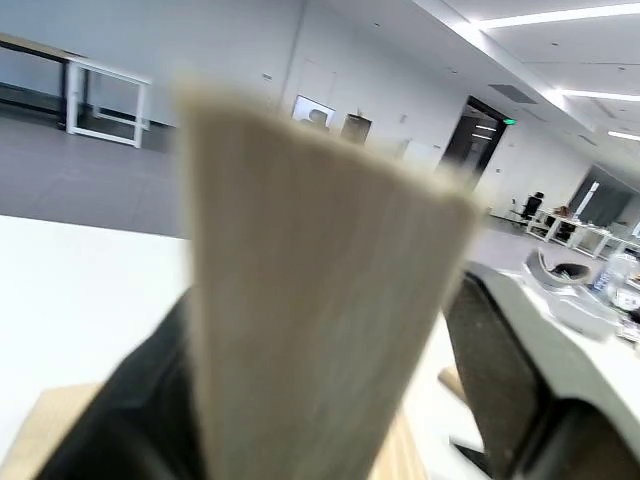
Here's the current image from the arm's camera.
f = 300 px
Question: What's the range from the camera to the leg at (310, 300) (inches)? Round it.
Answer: Depth: 2 in.

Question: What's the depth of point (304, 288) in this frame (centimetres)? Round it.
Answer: Close to 5 cm.

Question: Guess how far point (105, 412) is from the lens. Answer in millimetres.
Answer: Estimated at 47 mm.

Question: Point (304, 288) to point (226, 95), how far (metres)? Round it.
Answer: Approximately 0.03 m.

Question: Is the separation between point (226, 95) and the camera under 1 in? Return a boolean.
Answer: False

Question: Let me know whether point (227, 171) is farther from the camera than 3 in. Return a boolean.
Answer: False

